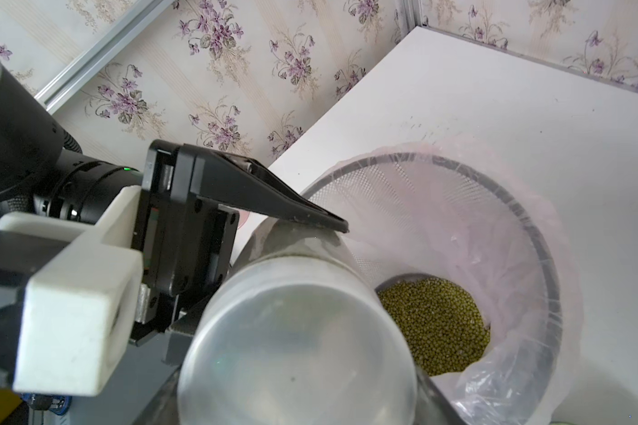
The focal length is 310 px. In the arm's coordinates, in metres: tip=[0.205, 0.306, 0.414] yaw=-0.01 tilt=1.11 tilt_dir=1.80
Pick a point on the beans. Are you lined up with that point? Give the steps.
Beans: pixel (435, 325)
Where the gripper would land if lowered vertically: (302, 383)
Offset right in the image ≈ 0.028 m
Offset up in the image ≈ 0.105 m
Image right, in the arm's axes = (cos(yaw), sin(yaw)) = (cos(-0.01), sin(-0.01)) = (1.000, -0.010)
Image up, in the arm's axes = (-sin(yaw), cos(yaw)) = (0.010, 1.000)
Move = offset right × image right + offset up × image up = 0.028 × (1.000, -0.010) + 0.105 × (0.010, 1.000) = (0.029, 0.105) m
Goal = tip + move = (0.205, 0.306) + (0.029, 0.105) = (0.234, 0.411) m
Length of the move = √(0.029² + 0.105²) = 0.109 m
Lined up (within 0.02 m)? 0.109 ≥ 0.02, so no
